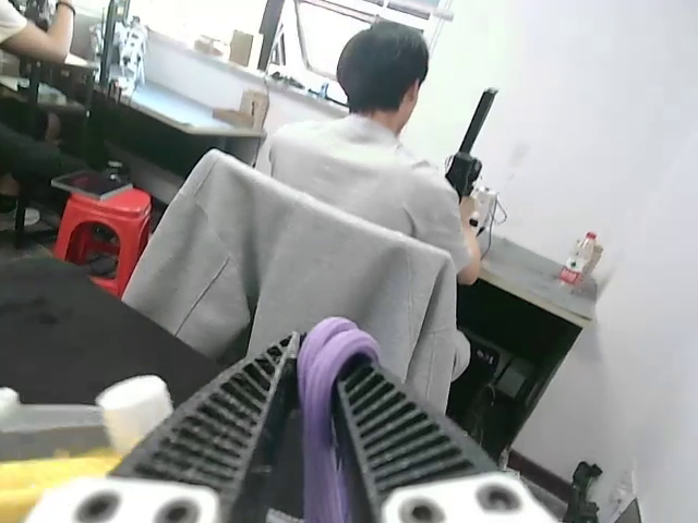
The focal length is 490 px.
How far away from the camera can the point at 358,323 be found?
2.754 ft

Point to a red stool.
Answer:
[104,223]

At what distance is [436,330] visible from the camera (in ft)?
2.698

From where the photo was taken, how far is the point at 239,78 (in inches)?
104.33

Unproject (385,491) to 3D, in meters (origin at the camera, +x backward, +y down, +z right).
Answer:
(-0.083, 0.039, 0.007)

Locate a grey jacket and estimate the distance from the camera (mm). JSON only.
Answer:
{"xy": [274, 274], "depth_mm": 846}

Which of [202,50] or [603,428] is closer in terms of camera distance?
[603,428]

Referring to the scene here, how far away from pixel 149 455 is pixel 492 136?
85.07 inches

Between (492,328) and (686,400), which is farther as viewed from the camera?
(492,328)

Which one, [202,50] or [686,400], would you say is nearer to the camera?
[686,400]

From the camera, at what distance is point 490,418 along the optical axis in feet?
6.841

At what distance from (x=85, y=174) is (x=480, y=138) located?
1.582 m

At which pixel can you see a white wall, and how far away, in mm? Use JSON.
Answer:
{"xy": [567, 131], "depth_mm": 1951}

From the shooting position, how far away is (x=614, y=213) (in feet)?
6.354

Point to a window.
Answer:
[349,26]

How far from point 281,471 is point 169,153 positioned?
2253 millimetres

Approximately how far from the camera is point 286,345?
0.436 ft

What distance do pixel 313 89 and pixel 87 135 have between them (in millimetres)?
1072

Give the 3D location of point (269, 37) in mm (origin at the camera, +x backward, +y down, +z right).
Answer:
(-2520, -1114, -367)

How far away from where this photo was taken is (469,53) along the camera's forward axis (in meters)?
2.055

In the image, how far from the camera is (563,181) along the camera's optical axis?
1992mm
